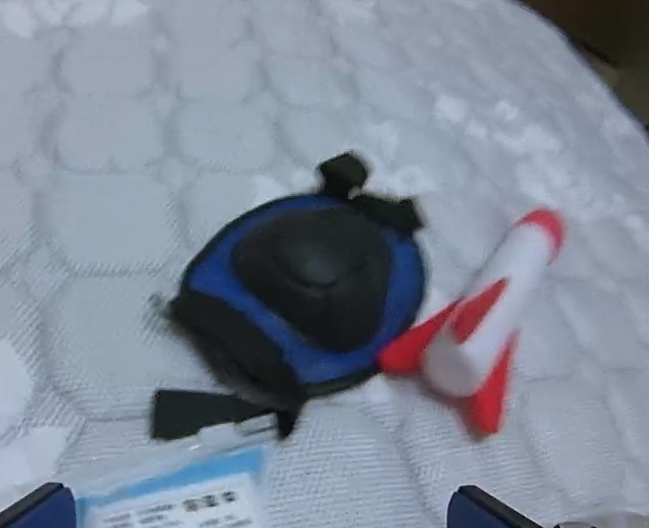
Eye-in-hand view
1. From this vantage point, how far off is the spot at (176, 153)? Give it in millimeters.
326 millimeters.
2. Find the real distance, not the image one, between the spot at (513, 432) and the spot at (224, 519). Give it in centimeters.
16.1 centimeters.
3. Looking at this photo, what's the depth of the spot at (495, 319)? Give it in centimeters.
26.9 centimeters.
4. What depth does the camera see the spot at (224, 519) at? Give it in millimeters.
165 millimeters.
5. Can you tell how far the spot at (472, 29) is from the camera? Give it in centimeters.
62.0 centimeters.
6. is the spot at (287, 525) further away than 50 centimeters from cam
No.
